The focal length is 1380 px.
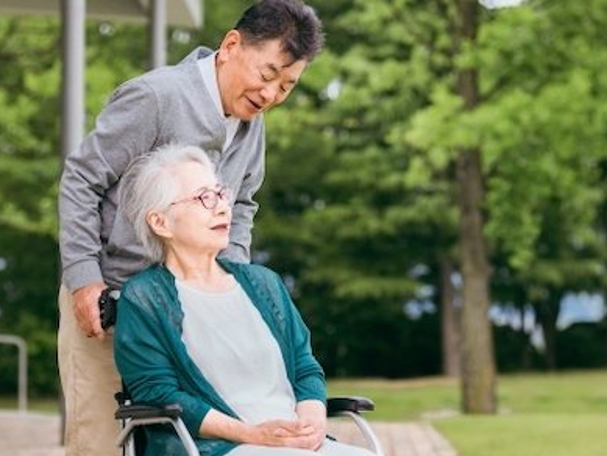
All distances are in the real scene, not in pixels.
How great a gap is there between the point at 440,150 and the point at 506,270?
13.9 meters

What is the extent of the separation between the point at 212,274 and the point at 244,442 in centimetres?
46

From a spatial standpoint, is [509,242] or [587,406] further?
[587,406]

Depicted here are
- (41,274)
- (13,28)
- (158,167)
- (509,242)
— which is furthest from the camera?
(41,274)

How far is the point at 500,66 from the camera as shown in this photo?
13.6 m

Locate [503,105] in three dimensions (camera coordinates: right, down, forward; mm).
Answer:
(1868, -1147, 12870)

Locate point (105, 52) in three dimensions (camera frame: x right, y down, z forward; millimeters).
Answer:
(-2677, -2375, 18868)

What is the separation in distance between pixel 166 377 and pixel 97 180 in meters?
0.56

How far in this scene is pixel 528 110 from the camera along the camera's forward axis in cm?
1296

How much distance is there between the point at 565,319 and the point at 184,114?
85.1 ft

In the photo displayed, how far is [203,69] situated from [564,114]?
10.1 m

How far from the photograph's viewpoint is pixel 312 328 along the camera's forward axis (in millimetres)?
26526

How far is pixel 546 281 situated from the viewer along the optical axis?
26006 millimetres

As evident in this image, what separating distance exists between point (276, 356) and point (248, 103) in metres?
0.65

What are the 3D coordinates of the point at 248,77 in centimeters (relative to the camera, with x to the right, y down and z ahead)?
(-13, -36, 333)

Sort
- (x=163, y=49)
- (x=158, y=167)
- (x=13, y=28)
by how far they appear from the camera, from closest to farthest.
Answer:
(x=158, y=167), (x=163, y=49), (x=13, y=28)

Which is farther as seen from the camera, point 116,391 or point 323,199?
point 323,199

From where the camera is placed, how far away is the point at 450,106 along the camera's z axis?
13.3 m

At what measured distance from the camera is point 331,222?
79.2ft

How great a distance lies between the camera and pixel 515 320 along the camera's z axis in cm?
2872

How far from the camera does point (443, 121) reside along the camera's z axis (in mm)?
13425

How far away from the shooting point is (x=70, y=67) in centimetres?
821

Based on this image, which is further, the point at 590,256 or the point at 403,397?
the point at 590,256
